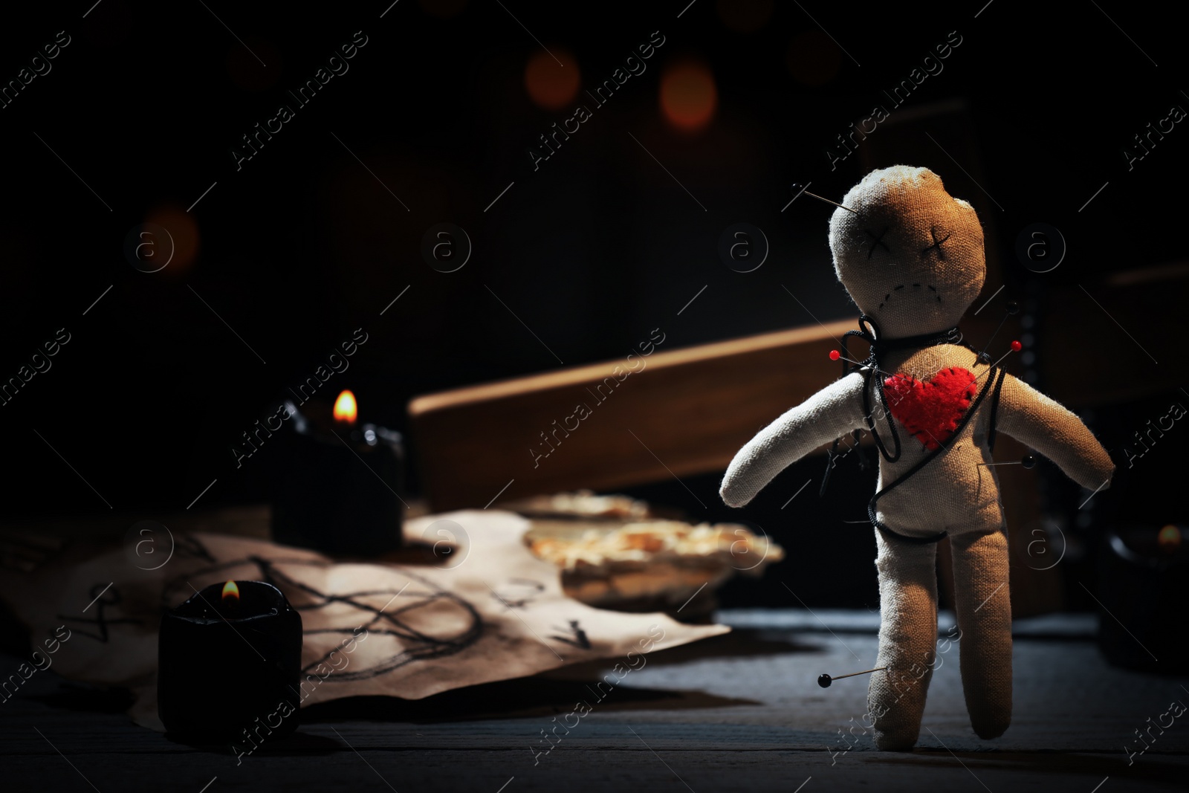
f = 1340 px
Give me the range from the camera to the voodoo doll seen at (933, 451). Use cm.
37.2
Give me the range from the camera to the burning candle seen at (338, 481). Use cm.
50.6
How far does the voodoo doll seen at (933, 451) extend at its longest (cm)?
16.2
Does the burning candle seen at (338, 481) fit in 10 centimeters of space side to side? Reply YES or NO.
YES
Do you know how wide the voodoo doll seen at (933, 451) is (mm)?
99
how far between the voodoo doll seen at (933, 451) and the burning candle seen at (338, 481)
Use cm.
23.5
